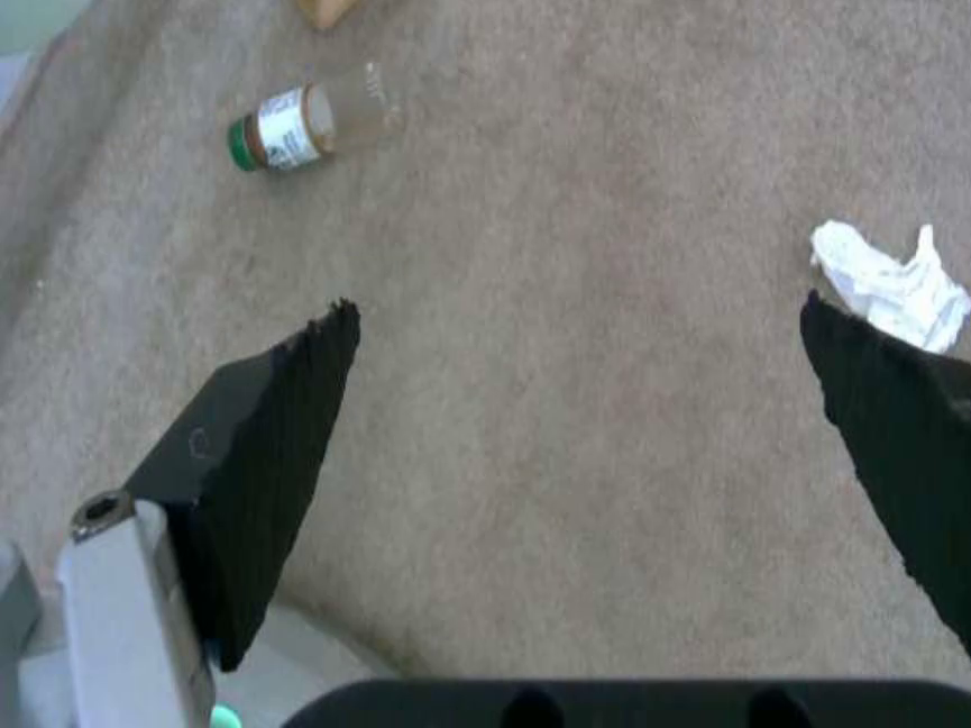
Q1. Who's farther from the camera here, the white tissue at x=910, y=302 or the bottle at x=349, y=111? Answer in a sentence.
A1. Checking the white tissue at x=910, y=302 against the bottle at x=349, y=111, the farther from the camera turns out to be the bottle.

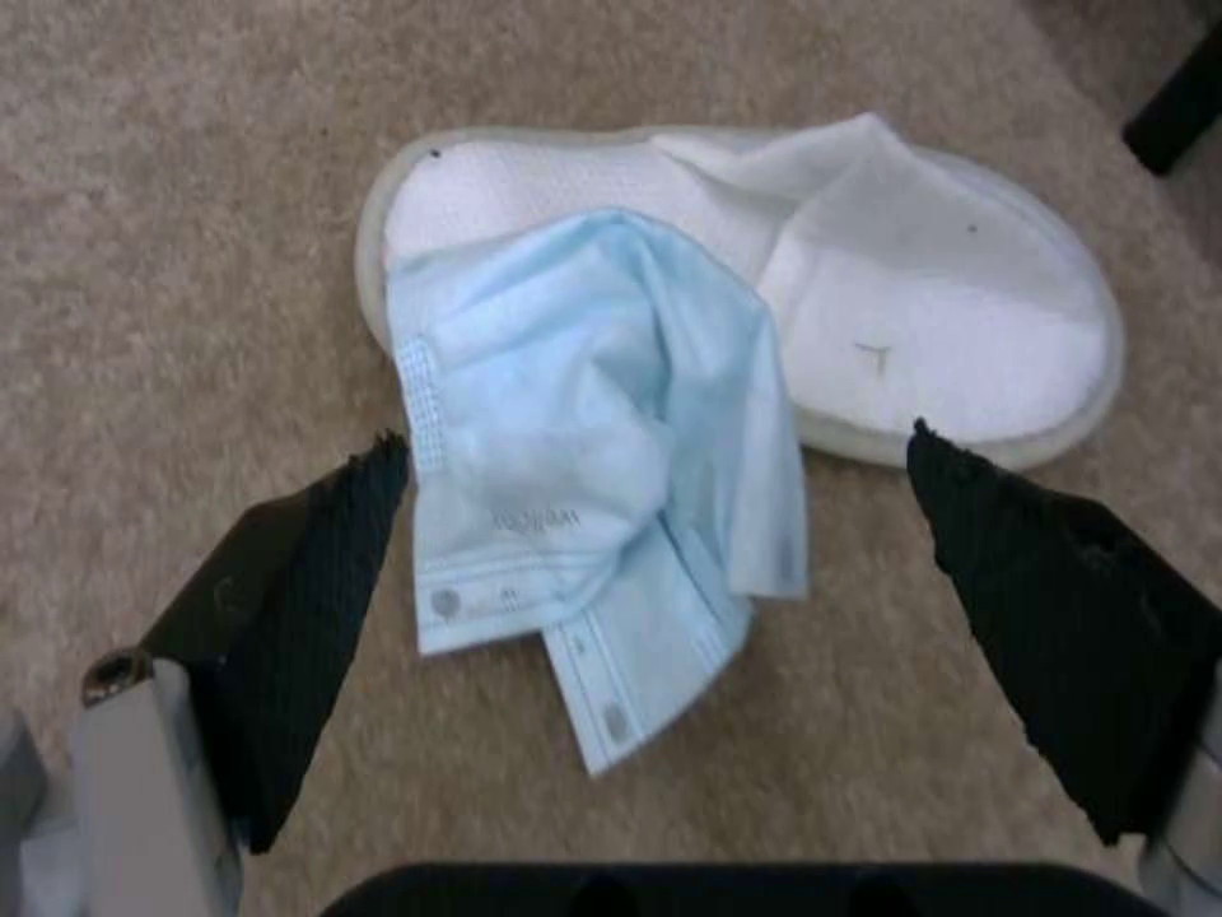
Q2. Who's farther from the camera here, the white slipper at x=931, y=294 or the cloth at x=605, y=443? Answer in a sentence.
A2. Checking the white slipper at x=931, y=294 against the cloth at x=605, y=443, the farther from the camera turns out to be the white slipper.

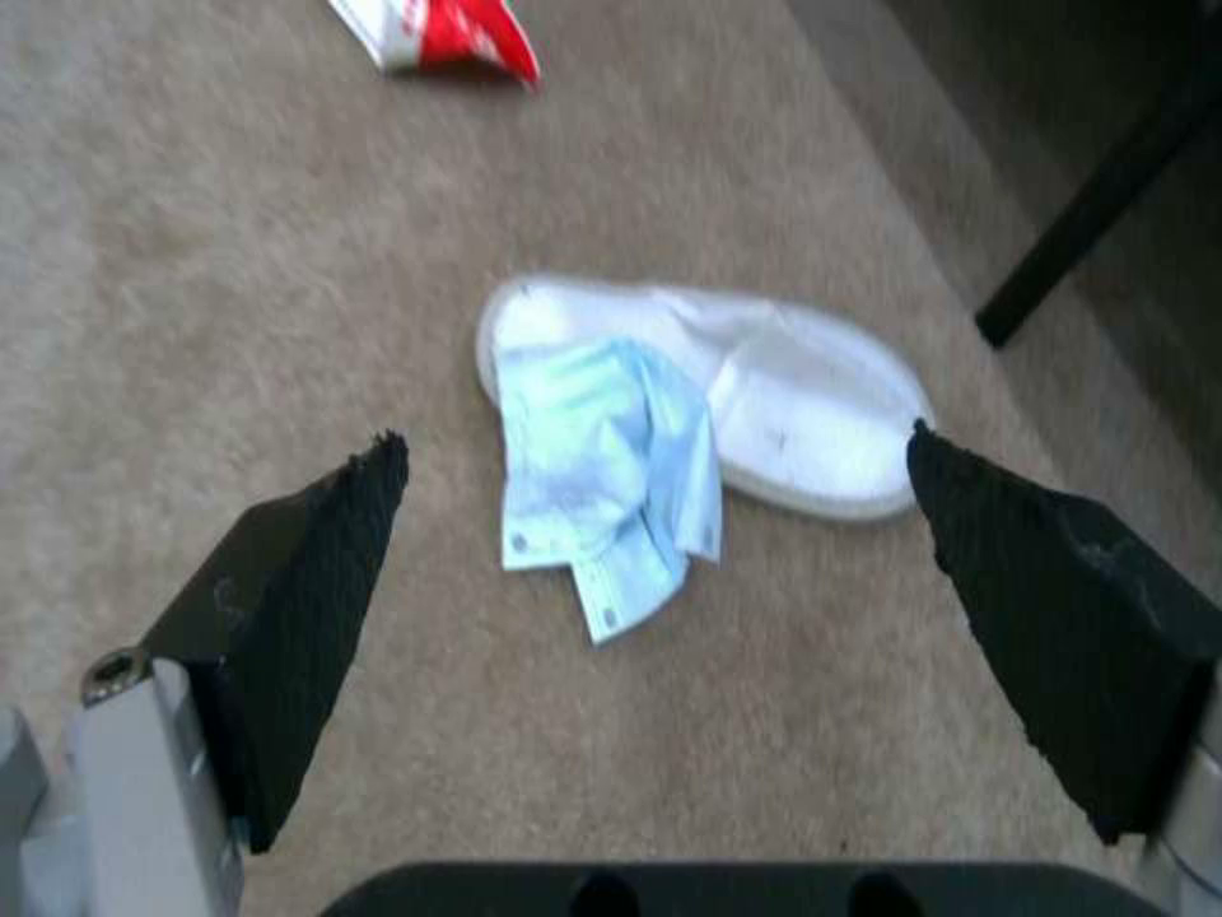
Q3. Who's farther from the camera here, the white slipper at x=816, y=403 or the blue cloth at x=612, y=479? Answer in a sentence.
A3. Checking the white slipper at x=816, y=403 against the blue cloth at x=612, y=479, the farther from the camera turns out to be the white slipper.

